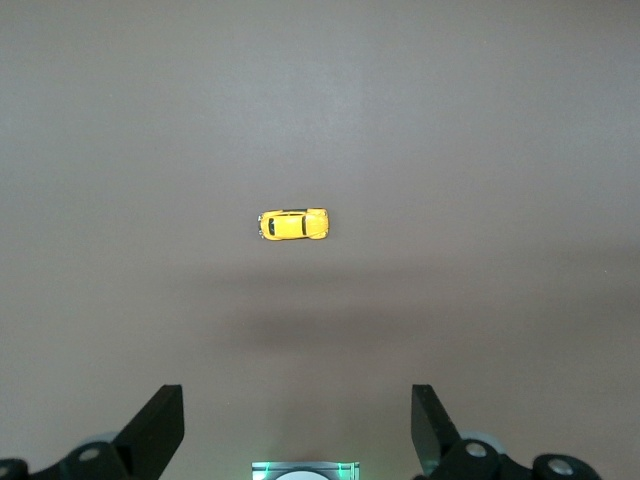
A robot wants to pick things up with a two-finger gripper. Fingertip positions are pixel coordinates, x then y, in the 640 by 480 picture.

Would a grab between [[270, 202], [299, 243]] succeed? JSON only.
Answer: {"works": true}

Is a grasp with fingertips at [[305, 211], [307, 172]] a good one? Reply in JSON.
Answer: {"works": false, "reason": "finger_hits_object"}

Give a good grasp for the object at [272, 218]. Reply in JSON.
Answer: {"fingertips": [[293, 204], [294, 241]]}

